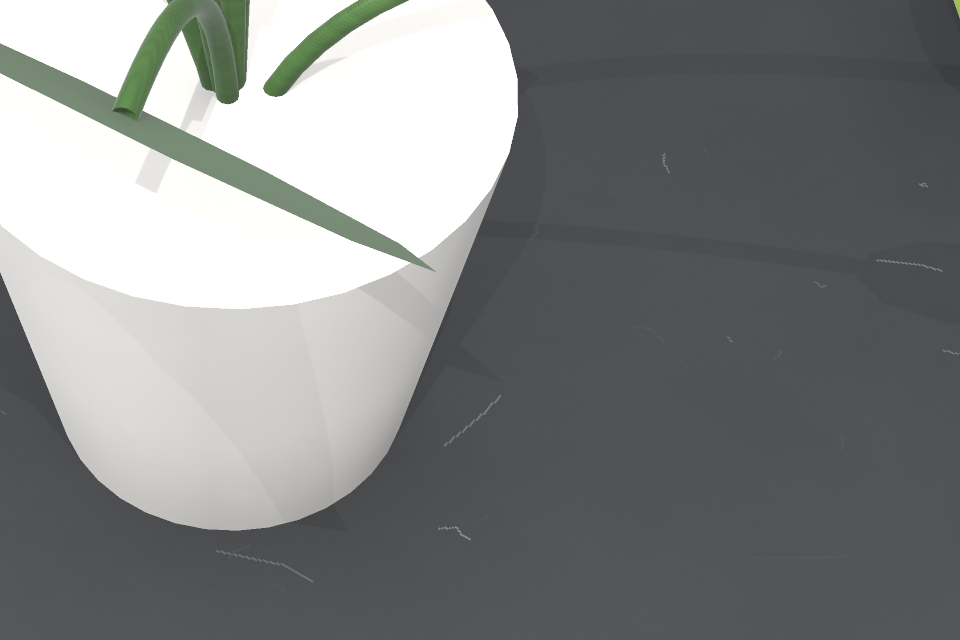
i need the depth for the spot at pixel (82, 130)

42.6 centimetres

How far away from the viewer does the spot at pixel (336, 458) sit?

47.1 centimetres

Give the depth of the spot at pixel (242, 120) relative to the camera.

43.1 centimetres

Camera distance of the spot at pixel (138, 424)?

45.1 centimetres

What's the camera's distance to the spot at pixel (120, 131)?

33.9 centimetres

